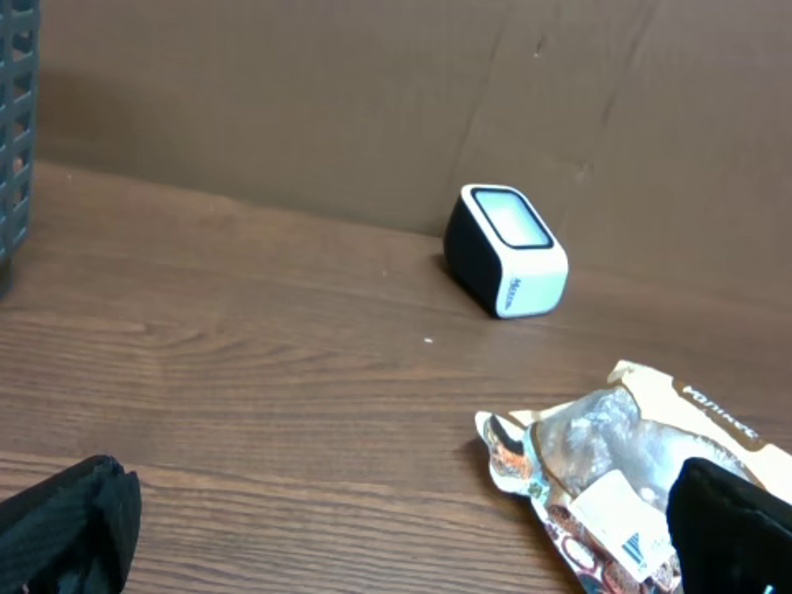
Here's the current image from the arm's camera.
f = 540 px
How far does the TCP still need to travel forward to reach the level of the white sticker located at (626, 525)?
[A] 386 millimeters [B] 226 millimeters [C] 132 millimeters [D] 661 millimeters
[C]
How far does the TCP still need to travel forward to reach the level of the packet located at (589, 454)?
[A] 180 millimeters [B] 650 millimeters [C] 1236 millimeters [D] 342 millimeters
[A]
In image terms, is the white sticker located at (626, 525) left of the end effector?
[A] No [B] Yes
[A]
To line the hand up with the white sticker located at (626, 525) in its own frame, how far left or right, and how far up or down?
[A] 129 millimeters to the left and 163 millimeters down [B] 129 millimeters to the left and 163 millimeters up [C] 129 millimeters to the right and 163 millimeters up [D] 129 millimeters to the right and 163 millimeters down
[D]
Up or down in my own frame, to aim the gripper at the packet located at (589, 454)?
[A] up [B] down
[B]
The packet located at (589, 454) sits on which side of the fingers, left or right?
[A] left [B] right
[B]
